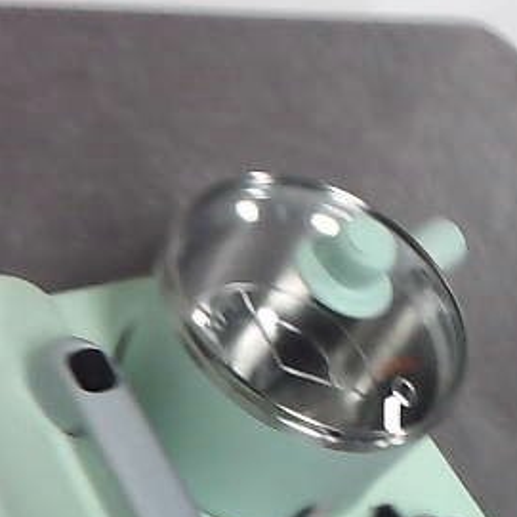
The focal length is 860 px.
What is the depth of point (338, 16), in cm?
90.8
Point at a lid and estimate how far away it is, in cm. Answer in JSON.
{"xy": [308, 310], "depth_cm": 39.6}
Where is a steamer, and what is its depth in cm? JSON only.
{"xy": [239, 439], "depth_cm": 37.1}
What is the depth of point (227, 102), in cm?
72.3
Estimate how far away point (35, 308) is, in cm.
40.4
